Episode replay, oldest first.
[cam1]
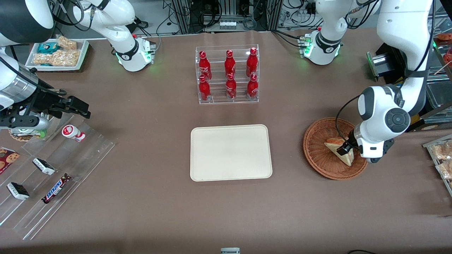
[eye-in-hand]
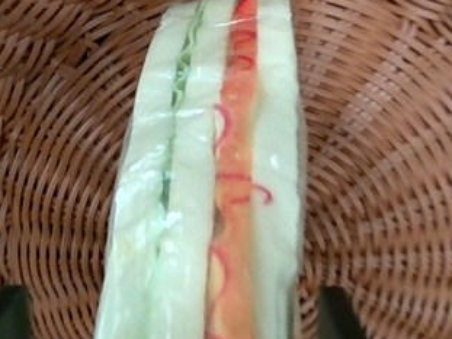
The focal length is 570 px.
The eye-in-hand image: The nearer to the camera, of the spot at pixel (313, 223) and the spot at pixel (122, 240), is the spot at pixel (122, 240).
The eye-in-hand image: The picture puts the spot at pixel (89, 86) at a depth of 224 millimetres.
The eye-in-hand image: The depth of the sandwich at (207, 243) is 138 millimetres.
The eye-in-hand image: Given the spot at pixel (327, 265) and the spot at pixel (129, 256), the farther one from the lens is the spot at pixel (327, 265).
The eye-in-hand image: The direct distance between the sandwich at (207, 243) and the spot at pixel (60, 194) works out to 118 millimetres.
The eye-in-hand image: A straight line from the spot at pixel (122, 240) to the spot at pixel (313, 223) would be 107 millimetres long.
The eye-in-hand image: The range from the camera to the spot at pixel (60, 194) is 236 millimetres.
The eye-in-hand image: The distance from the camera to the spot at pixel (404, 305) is 234 millimetres.
